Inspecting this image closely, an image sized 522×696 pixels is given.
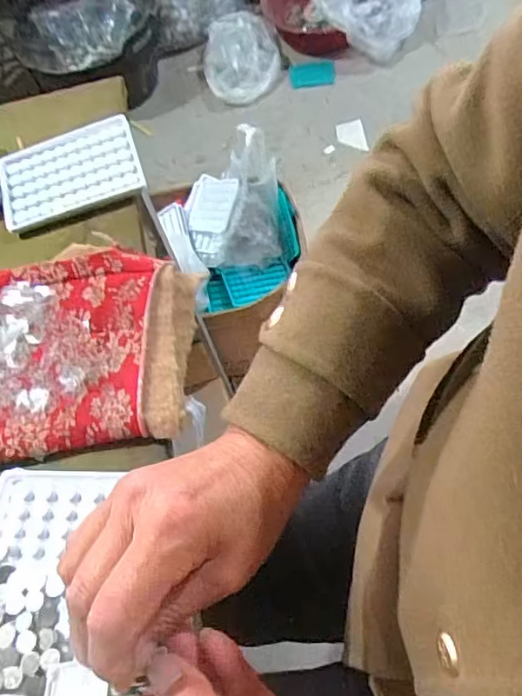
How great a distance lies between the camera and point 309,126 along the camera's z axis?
5.072 ft

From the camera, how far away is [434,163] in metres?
0.294

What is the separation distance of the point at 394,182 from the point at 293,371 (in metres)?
0.120

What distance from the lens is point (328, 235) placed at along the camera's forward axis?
1.048ft

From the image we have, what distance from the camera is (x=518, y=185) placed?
25.1 centimetres

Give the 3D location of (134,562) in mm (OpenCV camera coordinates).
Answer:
(-50, 86, 216)

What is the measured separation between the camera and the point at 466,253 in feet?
1.005

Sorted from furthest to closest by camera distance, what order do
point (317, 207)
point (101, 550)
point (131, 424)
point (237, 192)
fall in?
point (317, 207) → point (237, 192) → point (131, 424) → point (101, 550)

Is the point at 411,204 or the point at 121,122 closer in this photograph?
the point at 411,204

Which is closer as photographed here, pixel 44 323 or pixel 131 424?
pixel 131 424

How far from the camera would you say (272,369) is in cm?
28.9

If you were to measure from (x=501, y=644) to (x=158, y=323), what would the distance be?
31.6cm

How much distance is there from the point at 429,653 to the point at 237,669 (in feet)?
0.296

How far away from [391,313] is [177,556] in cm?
16.3

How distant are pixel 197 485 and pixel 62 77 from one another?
1573 mm

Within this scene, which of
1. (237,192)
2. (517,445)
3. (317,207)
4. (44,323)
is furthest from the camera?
(317,207)

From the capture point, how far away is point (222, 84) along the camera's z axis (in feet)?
5.241

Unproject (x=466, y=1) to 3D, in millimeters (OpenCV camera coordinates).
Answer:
(601, -1010, 1642)

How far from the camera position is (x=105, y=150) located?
0.524m

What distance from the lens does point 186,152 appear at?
1.523 meters

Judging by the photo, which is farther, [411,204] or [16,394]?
[16,394]

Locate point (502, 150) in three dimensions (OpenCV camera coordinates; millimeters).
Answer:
(109, -89, 250)

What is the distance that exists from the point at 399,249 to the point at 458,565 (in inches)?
6.73
